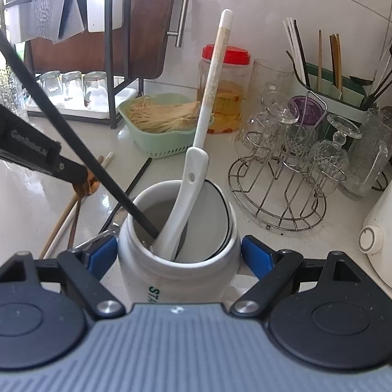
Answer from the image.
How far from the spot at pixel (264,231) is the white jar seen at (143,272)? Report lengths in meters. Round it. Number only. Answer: 0.22
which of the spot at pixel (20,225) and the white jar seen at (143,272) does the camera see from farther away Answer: spot at pixel (20,225)
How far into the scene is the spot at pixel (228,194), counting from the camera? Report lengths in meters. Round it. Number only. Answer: 0.34
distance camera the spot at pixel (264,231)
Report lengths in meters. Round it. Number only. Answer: 0.30
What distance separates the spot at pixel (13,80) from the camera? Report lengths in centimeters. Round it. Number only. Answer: 34
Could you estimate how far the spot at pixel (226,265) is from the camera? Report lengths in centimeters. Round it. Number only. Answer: 12
